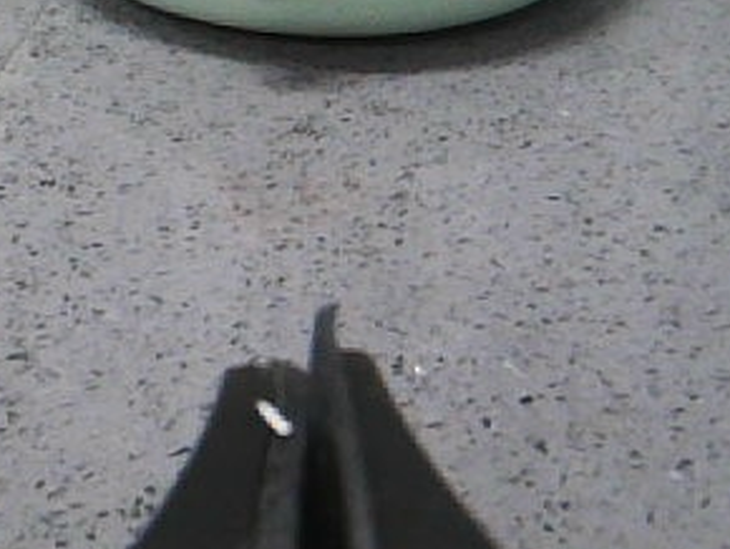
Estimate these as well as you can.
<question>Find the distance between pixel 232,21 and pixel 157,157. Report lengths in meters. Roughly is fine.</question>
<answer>0.05 meters.</answer>
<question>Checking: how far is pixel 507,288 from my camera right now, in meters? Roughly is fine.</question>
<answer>0.26 meters.</answer>
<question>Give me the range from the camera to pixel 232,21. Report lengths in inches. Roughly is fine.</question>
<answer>13 inches.</answer>
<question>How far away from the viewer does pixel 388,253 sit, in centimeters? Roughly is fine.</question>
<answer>26 centimeters.</answer>
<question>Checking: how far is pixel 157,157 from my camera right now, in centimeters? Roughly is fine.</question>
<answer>29 centimeters.</answer>
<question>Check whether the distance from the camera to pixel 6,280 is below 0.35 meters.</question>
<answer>Yes.</answer>
